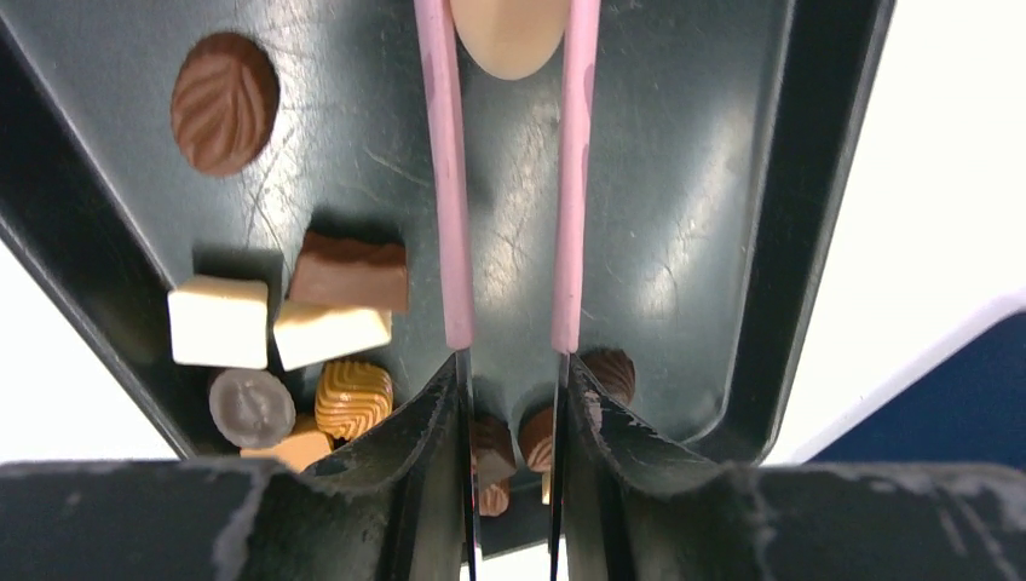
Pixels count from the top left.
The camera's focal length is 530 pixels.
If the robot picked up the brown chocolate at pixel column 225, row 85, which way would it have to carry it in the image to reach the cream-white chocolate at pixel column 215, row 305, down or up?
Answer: down
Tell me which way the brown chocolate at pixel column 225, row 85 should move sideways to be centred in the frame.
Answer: right
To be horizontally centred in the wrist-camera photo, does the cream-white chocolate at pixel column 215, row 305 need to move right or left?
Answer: right
